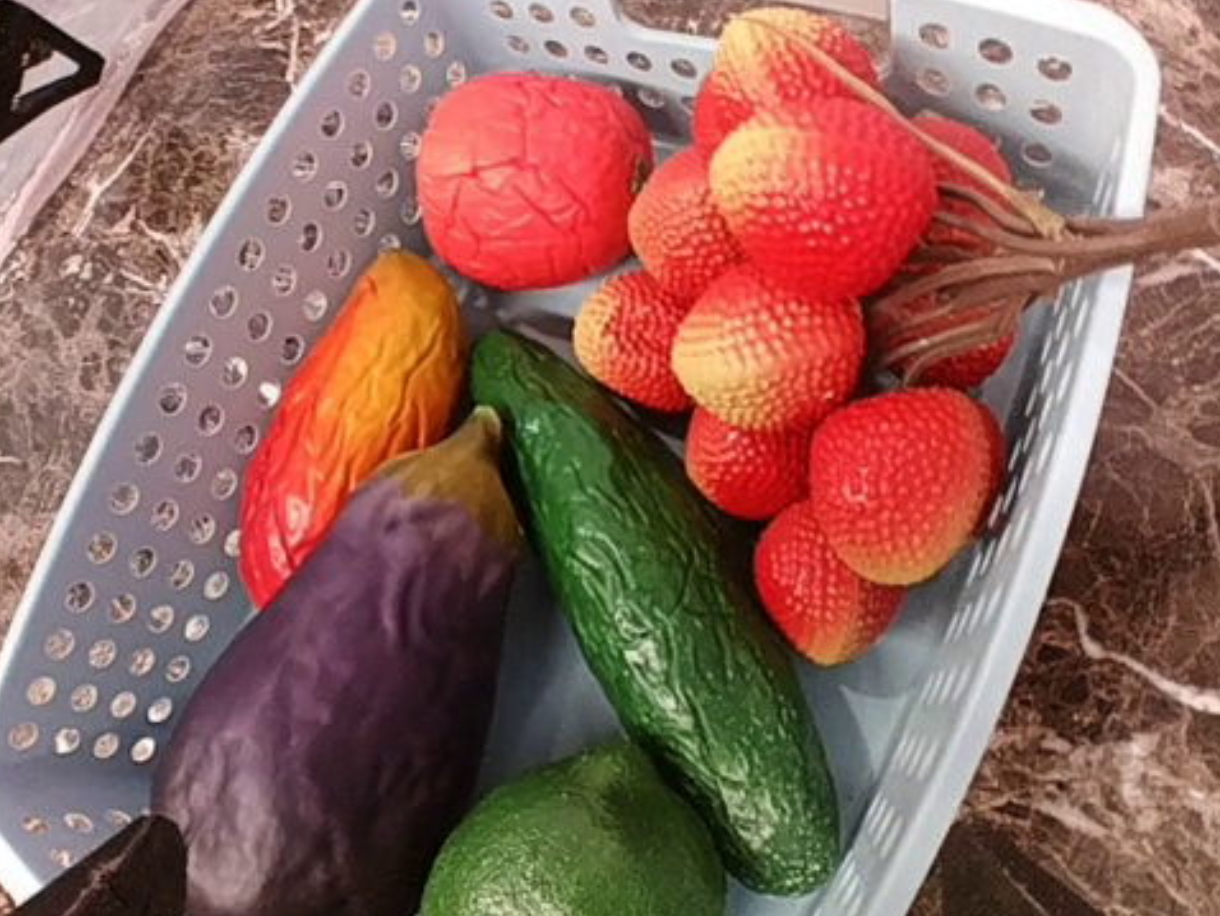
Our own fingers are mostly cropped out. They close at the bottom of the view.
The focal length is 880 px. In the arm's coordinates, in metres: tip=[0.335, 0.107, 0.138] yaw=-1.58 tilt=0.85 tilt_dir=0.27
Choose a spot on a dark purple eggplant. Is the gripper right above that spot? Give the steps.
Dark purple eggplant: pixel (340, 748)
Spot straight below the gripper: (685, 827)
Gap right in the image ≈ -0.069 m
Gap up in the image ≈ 0.016 m
Image right, in the arm's axes = (cos(yaw), sin(yaw)) = (cos(-1.58), sin(-1.58)) = (-0.009, -1.000)
Image up, in the arm's axes = (-sin(yaw), cos(yaw)) = (1.000, -0.009)
Move = gap right * image right + gap up * image up = -0.069 * (-0.009, -1.000) + 0.016 * (1.000, -0.009) = (0.017, 0.069) m
Target = tip + move = (0.335, 0.107) + (0.017, 0.069) = (0.352, 0.176) m
Distance to move = sqrt(0.017^2 + 0.069^2) = 0.071 m
Lined up (within 0.02 m)? 0.071 >= 0.02, so no
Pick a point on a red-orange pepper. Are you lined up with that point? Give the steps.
Red-orange pepper: pixel (348, 422)
Spot straight below the gripper: (685, 827)
Gap right in the image ≈ -0.085 m
Gap up in the image ≈ 0.100 m
Image right, in the arm's axes = (cos(yaw), sin(yaw)) = (cos(-1.58), sin(-1.58)) = (-0.009, -1.000)
Image up, in the arm's axes = (-sin(yaw), cos(yaw)) = (1.000, -0.009)
Move = gap right * image right + gap up * image up = -0.085 * (-0.009, -1.000) + 0.100 * (1.000, -0.009) = (0.101, 0.084) m
Target = tip + move = (0.335, 0.107) + (0.101, 0.084) = (0.436, 0.191) m
Distance to move = sqrt(0.101^2 + 0.084^2) = 0.131 m
Lined up (within 0.02 m)? 0.131 >= 0.02, so no
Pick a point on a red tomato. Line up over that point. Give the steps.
Red tomato: pixel (534, 172)
Spot straight below the gripper: (685, 827)
Gap right in the image ≈ -0.029 m
Gap up in the image ≈ 0.159 m
Image right, in the arm's axes = (cos(yaw), sin(yaw)) = (cos(-1.58), sin(-1.58)) = (-0.009, -1.000)
Image up, in the arm's axes = (-sin(yaw), cos(yaw)) = (1.000, -0.009)
Move = gap right * image right + gap up * image up = -0.029 * (-0.009, -1.000) + 0.159 * (1.000, -0.009) = (0.159, 0.028) m
Target = tip + move = (0.335, 0.107) + (0.159, 0.028) = (0.494, 0.135) m
Distance to move = sqrt(0.159^2 + 0.028^2) = 0.161 m
Already lined up (within 0.02 m)? 0.161 >= 0.02, so no
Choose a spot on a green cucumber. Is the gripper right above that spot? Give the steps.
Green cucumber: pixel (659, 595)
Spot straight below the gripper: (685, 827)
Gap right in the image ≈ -0.005 m
Gap up in the image ≈ 0.051 m
Image right, in the arm's axes = (cos(yaw), sin(yaw)) = (cos(-1.58), sin(-1.58)) = (-0.009, -1.000)
Image up, in the arm's axes = (-sin(yaw), cos(yaw)) = (1.000, -0.009)
Move = gap right * image right + gap up * image up = -0.005 * (-0.009, -1.000) + 0.051 * (1.000, -0.009) = (0.051, 0.005) m
Target = tip + move = (0.335, 0.107) + (0.051, 0.005) = (0.386, 0.112) m
Distance to move = sqrt(0.051^2 + 0.005^2) = 0.051 m
Lined up (within 0.02 m)? 0.051 >= 0.02, so no
